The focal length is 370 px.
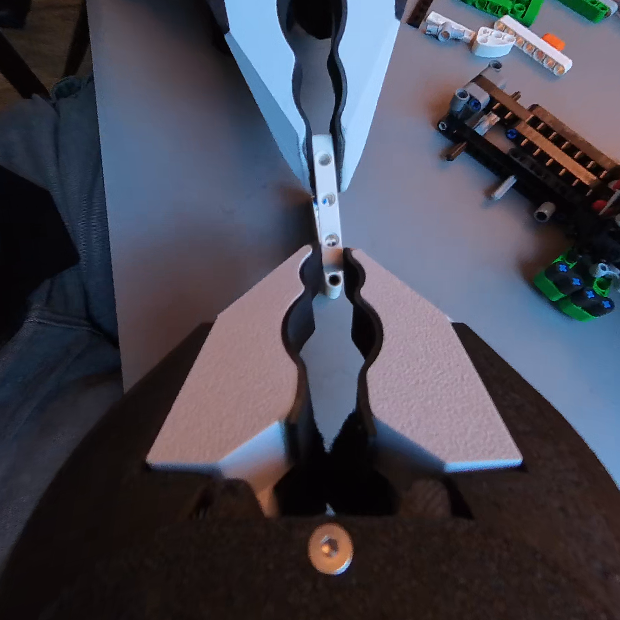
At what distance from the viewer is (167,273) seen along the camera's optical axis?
18.0 centimetres

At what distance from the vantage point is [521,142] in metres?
0.179

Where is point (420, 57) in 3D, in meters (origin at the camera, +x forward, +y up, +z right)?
(0.219, 0.158, 0.070)

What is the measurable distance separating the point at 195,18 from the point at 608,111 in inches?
10.22

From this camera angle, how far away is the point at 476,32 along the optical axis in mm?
226

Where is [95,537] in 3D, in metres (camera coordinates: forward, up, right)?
(0.059, -0.032, -0.030)

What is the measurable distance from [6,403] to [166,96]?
239 millimetres

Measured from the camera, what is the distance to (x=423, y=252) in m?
0.183

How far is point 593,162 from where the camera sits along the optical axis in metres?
0.176

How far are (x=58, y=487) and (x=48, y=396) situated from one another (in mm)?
276

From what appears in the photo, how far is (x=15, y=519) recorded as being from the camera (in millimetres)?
253

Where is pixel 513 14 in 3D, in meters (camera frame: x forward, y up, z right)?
(0.224, 0.195, 0.135)

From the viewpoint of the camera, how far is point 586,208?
0.178 meters

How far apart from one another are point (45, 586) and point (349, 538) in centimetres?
4.1

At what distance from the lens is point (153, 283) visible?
17.8cm

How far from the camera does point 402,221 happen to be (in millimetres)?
188
